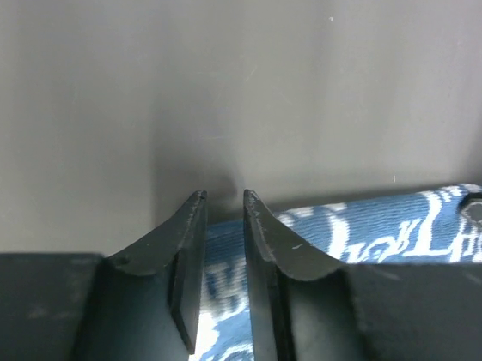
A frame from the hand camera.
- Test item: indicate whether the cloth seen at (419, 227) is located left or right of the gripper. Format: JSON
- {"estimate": "right"}
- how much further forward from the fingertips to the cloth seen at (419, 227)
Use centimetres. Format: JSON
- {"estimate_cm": 1.3}
